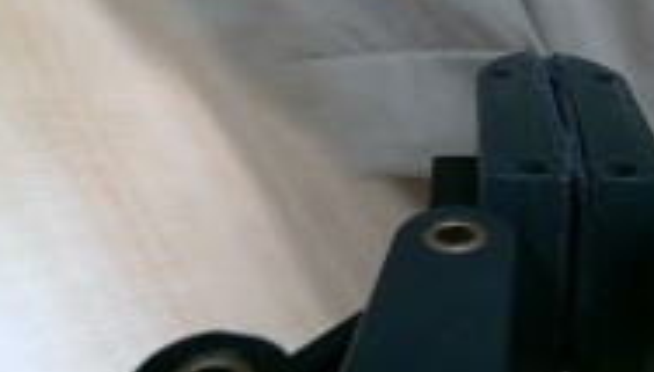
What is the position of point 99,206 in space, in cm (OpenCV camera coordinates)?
(-4.3, 0.3, 16.1)

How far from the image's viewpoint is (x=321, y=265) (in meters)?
0.149

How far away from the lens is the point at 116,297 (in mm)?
155

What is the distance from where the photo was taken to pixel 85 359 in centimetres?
15.2

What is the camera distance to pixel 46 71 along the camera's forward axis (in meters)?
0.172

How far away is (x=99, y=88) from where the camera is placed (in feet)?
0.556

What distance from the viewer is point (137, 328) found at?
0.501 ft

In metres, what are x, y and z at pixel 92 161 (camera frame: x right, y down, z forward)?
(-0.046, -0.006, 0.164)

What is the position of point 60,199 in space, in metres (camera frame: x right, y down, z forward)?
(-0.050, 0.002, 0.162)

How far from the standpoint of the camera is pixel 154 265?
0.513 feet

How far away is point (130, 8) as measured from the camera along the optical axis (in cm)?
17.6

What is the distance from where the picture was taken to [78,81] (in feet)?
0.559
